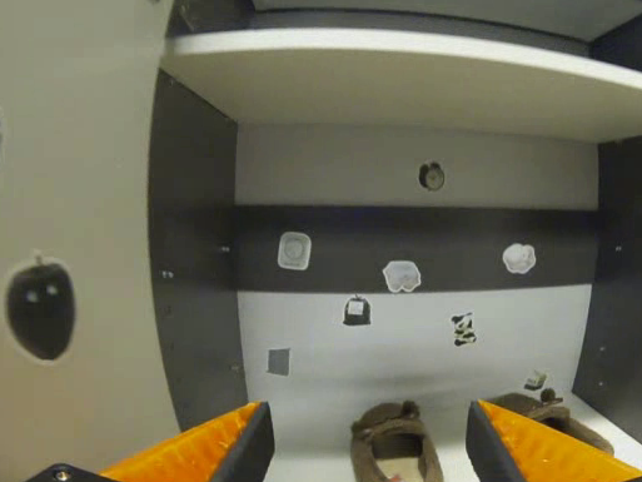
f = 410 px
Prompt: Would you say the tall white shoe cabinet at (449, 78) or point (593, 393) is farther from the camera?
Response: point (593, 393)

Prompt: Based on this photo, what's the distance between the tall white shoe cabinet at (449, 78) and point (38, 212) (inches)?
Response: 10.3

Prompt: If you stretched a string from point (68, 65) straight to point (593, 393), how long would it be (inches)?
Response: 25.9

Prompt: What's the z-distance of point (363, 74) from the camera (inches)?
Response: 10.1

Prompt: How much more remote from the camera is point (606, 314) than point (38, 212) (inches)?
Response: 12.2

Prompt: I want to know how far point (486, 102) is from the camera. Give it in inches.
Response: 12.0

